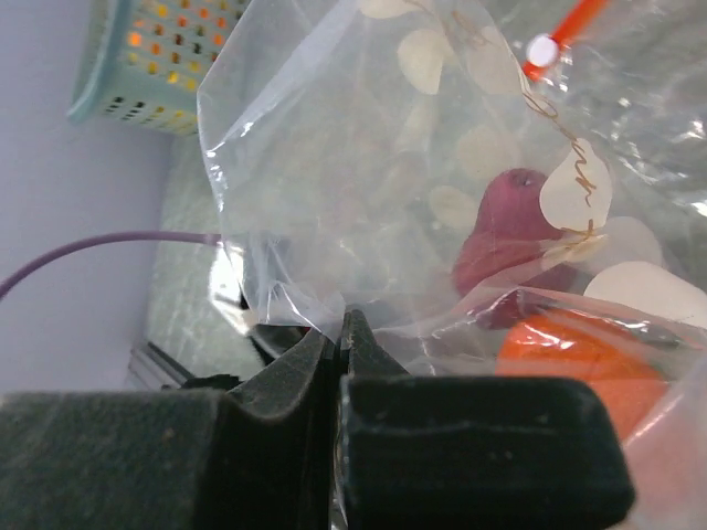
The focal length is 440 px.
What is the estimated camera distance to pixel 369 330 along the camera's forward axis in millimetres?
116

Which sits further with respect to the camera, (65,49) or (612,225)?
(65,49)

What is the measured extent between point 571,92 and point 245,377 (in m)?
0.421

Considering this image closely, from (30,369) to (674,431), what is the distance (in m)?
0.861

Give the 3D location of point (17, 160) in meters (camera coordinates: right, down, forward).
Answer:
(-0.532, -0.156, 0.663)

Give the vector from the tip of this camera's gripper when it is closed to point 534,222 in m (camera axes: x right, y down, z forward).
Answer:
(0.090, -0.037, 0.069)

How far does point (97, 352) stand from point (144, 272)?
0.528 feet

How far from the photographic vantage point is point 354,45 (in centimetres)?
27.9

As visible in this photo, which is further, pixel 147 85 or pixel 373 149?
pixel 147 85

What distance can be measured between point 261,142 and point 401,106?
0.303ft

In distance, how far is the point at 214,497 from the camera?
30 mm

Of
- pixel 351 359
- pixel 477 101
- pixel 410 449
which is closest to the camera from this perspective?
pixel 410 449

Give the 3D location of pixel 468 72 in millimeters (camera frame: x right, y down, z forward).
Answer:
(69, -122, 278)

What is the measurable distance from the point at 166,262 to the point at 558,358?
2.270 feet

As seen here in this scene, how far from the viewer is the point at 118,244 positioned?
76.7cm

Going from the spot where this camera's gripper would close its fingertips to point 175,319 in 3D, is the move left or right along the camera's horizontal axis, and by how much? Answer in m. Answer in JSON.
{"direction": "left", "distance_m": 0.287}

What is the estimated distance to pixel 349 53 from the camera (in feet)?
0.916

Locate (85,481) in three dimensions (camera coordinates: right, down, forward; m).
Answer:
(-0.019, 0.015, 0.030)

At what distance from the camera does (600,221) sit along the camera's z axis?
0.217m

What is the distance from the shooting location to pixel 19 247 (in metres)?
0.676

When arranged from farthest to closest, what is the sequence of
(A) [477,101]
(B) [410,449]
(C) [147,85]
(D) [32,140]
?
(D) [32,140], (C) [147,85], (A) [477,101], (B) [410,449]

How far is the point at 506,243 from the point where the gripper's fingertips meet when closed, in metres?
0.108

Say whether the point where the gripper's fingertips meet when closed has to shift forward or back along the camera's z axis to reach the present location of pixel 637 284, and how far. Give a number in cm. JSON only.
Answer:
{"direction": "forward", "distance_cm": 2.6}

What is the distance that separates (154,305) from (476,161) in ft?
2.179

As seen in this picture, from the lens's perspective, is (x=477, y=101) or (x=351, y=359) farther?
(x=477, y=101)

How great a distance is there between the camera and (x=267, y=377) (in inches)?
3.33

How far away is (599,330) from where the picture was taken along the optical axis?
174 millimetres
